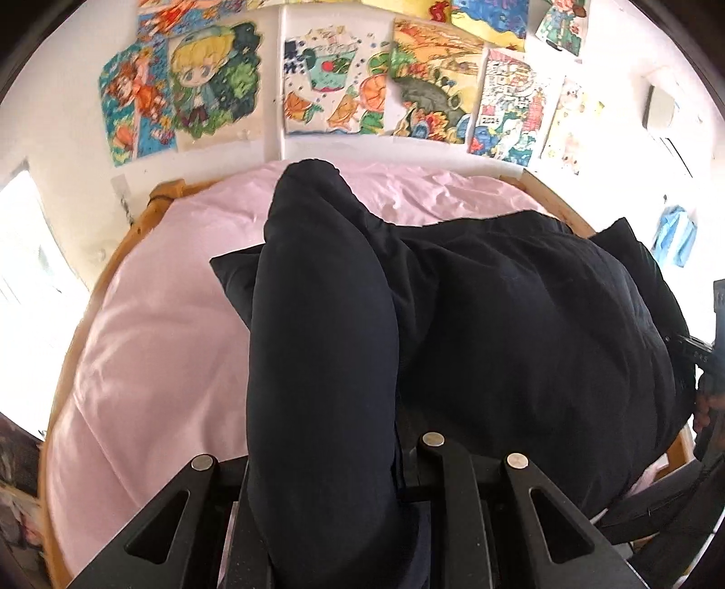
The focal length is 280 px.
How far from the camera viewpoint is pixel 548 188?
2.071 feet

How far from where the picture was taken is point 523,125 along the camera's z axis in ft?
2.02

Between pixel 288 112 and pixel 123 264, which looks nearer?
pixel 123 264

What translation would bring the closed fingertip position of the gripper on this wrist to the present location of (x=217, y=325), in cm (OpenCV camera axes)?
(-15.9, -2.3, 15.8)

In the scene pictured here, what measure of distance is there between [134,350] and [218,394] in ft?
0.41

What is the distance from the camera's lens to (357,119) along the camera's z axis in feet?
1.95

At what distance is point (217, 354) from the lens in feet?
0.87

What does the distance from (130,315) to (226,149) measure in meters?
0.54

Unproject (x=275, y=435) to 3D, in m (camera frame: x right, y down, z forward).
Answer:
(-0.022, 0.032, 0.067)

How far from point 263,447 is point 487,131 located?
0.92 meters

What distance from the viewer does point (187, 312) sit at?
29.1 centimetres

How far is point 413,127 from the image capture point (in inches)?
24.81

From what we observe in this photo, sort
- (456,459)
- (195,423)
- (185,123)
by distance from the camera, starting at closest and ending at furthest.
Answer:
1. (456,459)
2. (195,423)
3. (185,123)

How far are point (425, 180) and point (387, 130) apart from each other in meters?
0.18

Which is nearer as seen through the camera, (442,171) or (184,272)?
(184,272)

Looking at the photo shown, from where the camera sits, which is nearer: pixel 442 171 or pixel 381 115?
pixel 381 115

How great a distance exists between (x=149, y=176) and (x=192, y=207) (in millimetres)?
357

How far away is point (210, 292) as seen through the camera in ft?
1.03

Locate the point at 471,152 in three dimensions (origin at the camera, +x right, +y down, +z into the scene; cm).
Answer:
(34.3, -49.7, 69.9)

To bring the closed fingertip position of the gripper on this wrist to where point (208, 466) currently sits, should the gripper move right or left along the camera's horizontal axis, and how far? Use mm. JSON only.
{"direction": "left", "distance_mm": 43}

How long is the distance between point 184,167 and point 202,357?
0.65m

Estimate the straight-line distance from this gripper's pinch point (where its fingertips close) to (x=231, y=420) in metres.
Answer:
0.15

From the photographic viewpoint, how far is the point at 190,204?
18.07 inches

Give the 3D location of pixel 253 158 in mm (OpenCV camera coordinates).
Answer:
(-281, -417, 626)

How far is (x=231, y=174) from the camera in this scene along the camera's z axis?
2.108 ft

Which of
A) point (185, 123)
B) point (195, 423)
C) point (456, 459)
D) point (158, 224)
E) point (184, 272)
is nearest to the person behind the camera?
point (456, 459)

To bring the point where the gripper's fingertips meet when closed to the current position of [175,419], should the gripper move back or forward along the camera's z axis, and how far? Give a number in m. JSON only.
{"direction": "forward", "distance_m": 0.068}
